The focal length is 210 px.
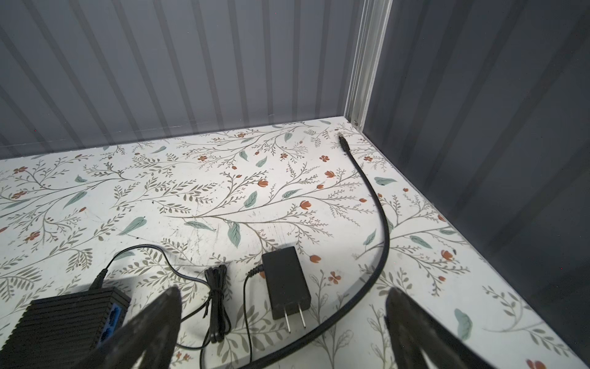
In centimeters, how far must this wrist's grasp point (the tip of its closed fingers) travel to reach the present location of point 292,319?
11.2

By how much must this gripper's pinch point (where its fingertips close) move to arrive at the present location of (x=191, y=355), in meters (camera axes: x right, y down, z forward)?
(-0.074, 0.082, 0.073)

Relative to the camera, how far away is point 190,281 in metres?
0.210

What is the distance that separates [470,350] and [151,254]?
26.9 cm

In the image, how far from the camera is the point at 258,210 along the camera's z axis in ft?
0.909

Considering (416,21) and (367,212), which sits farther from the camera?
(416,21)

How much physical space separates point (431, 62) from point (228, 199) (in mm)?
344

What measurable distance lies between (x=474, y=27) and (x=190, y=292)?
1.356 feet

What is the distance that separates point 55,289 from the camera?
206 mm

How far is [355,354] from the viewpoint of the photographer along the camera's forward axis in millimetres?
166

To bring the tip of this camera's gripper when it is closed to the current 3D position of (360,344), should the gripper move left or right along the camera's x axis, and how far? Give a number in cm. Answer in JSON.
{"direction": "right", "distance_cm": 6.4}

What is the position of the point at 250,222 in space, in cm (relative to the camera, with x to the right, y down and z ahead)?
(-4.3, 5.1, 26.3)

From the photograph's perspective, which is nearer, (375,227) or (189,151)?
(375,227)

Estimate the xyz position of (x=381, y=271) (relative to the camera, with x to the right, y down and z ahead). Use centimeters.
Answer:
(9.5, 8.4, 20.3)

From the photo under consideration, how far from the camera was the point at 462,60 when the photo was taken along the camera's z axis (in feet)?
0.842

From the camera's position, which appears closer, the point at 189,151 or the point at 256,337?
the point at 256,337

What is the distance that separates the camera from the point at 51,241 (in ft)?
0.809

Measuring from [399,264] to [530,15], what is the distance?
254 mm

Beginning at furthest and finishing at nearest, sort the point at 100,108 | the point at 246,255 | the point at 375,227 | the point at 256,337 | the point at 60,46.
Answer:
1. the point at 100,108
2. the point at 60,46
3. the point at 375,227
4. the point at 246,255
5. the point at 256,337

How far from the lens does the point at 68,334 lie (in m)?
0.155

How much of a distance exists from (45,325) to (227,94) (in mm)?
384

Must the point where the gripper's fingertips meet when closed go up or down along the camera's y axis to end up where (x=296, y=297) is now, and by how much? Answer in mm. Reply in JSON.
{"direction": "down", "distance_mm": 42}

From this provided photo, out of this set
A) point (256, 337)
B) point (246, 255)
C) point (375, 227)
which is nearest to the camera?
point (256, 337)

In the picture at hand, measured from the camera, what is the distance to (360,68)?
43.2 cm

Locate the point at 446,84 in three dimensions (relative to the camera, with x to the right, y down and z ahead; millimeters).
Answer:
(220, -122, 281)

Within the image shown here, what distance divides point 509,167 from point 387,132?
207 mm

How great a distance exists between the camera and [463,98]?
26.3cm
